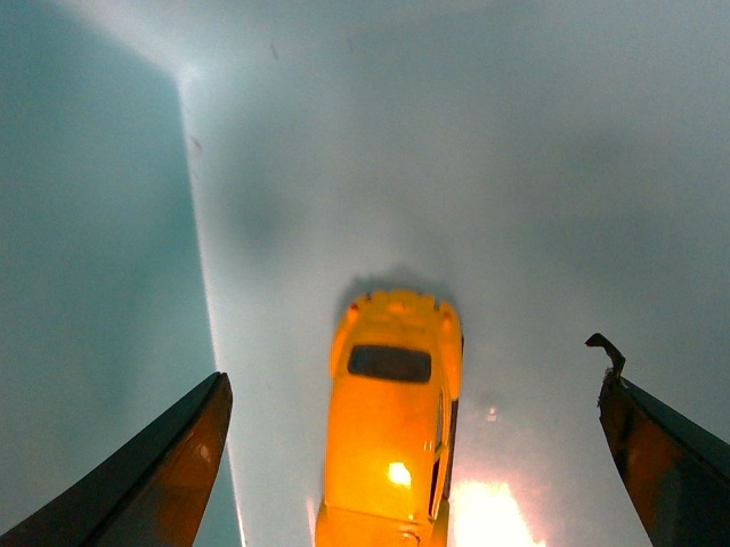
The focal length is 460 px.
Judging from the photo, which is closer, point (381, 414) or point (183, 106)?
point (381, 414)

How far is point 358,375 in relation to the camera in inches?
5.59

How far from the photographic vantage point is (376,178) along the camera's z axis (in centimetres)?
17.4

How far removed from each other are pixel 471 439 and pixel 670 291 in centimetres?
8.7

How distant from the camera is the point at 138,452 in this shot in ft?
0.238

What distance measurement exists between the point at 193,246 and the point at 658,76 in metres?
0.179

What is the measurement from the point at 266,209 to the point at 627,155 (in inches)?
5.29

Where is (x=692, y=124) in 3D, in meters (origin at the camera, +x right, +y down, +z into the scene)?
(0.111, -0.052, 0.152)

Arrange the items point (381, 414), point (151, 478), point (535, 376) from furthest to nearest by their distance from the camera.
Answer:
point (535, 376)
point (381, 414)
point (151, 478)

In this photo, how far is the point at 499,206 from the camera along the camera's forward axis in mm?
165

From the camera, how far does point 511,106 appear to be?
163mm

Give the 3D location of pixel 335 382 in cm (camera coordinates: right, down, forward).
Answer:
(-0.9, 3.3, 14.7)

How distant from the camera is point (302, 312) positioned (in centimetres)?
18.1

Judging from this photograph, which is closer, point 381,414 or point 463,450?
point 381,414

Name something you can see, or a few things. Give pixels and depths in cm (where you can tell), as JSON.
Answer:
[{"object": "pale teal floor", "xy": [479, 171], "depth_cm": 16.6}, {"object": "side wall", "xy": [92, 228]}]

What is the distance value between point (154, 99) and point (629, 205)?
0.579 feet

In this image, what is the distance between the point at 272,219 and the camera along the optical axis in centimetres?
18.3

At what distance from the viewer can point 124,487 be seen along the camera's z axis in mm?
66
